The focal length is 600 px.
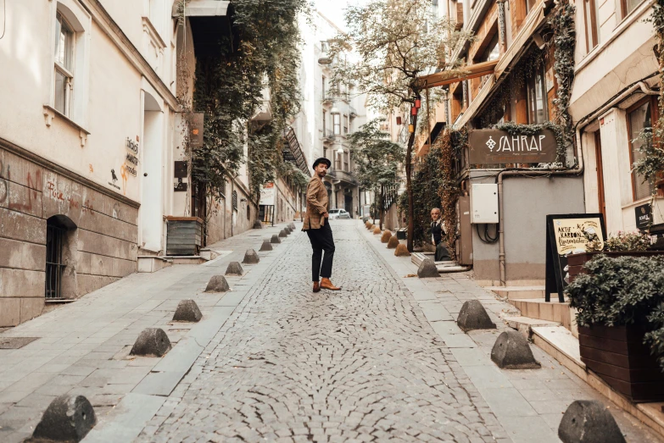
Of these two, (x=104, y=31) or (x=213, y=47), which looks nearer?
(x=104, y=31)

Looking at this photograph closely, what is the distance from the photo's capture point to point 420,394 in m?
4.80

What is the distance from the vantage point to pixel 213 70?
17.7 meters

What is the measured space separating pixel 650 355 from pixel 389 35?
11.6 meters

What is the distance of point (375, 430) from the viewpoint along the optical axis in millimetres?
4086

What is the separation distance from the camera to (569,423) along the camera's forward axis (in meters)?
3.91

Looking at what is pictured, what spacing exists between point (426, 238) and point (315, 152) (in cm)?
4521

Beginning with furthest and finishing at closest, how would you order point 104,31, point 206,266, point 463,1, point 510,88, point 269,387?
point 463,1
point 510,88
point 206,266
point 104,31
point 269,387

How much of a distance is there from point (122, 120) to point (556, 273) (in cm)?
852

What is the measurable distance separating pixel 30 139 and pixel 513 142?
7696mm

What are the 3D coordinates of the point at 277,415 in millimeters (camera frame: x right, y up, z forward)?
(-396, -1418, 4383)

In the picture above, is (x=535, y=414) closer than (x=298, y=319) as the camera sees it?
Yes

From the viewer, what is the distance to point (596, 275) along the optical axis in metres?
4.50

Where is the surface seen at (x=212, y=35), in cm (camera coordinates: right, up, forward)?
(-338, 527, 1697)

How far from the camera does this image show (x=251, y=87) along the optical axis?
57.8 ft

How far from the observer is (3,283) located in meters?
6.94

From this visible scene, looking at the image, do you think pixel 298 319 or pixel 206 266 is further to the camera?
pixel 206 266

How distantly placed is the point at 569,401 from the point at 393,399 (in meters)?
1.37

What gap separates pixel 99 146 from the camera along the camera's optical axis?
34.4 feet

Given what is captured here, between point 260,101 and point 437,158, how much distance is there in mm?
6754

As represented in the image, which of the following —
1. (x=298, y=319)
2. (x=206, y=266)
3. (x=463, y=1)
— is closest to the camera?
(x=298, y=319)

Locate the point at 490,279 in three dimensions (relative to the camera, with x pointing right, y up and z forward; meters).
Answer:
(2.70, -0.98, 10.22)

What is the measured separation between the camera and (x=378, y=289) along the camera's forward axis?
32.0 ft
